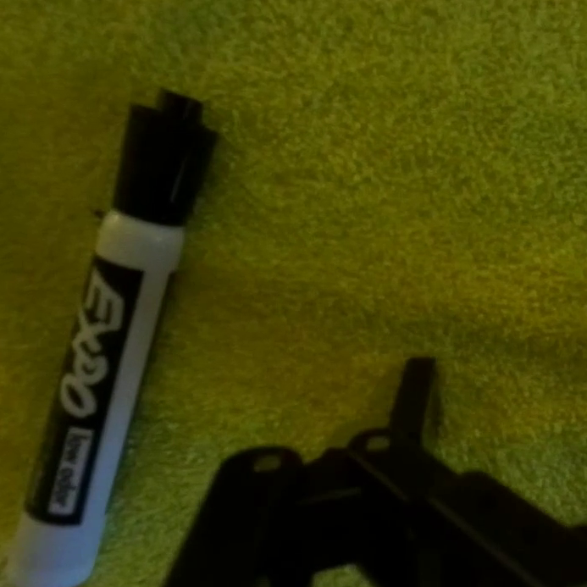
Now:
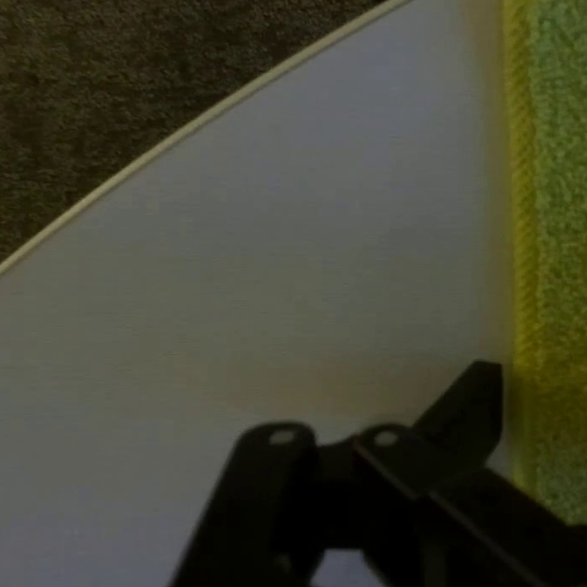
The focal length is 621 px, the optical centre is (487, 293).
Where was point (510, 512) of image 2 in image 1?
on the gripper
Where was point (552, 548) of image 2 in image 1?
on the gripper
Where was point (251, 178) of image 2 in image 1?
out of view
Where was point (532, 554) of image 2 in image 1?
on the gripper
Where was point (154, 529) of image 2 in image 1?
out of view
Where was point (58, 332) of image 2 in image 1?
out of view
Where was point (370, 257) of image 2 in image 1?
out of view
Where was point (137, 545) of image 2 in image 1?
out of view
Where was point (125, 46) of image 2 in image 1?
out of view
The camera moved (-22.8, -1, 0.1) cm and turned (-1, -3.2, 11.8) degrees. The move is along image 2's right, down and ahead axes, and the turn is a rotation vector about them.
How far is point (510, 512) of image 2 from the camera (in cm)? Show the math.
Match in image 1: it moves with the camera, so can't triangulate
Depth by eye ≈ 8.9 cm
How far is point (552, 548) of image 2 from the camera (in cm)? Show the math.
Match in image 1: it moves with the camera, so can't triangulate
Depth by eye ≈ 8.2 cm
